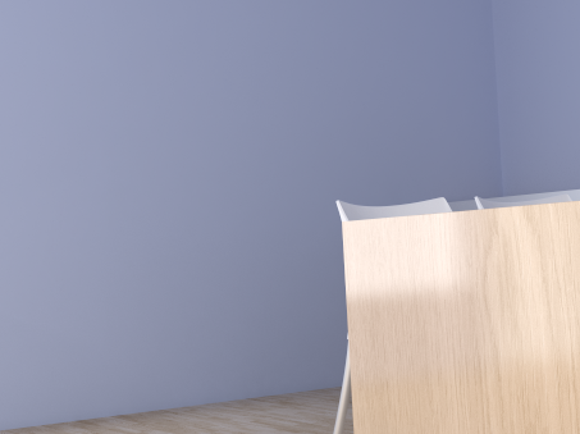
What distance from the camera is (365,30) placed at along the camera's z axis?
5525 mm

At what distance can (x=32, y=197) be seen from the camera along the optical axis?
14.8 feet

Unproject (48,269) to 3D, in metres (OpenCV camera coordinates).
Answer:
(-0.98, 0.21, 4.53)

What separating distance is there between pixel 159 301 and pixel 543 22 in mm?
2407

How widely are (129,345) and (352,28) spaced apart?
189cm

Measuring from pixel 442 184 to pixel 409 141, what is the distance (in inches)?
11.6

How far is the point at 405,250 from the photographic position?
302 cm

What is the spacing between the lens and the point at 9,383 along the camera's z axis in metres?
4.41

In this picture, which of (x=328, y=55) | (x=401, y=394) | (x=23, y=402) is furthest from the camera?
(x=328, y=55)

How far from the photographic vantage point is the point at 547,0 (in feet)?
18.7

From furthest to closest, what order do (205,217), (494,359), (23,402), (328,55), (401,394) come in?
(328,55)
(205,217)
(23,402)
(401,394)
(494,359)

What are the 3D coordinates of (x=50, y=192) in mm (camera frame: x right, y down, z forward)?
(-972, -99, 4552)

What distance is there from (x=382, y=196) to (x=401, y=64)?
665mm

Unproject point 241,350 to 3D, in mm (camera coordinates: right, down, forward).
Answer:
(-217, 591, 5023)

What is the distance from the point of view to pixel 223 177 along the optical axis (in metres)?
5.02

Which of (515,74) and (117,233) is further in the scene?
(515,74)

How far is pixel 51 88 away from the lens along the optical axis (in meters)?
4.58

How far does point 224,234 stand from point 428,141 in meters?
1.28

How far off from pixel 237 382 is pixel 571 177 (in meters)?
1.92

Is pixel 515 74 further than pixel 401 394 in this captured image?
Yes

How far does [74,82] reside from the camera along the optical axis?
4641 mm

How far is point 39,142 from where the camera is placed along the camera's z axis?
14.9ft

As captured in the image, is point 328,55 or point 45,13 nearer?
point 45,13
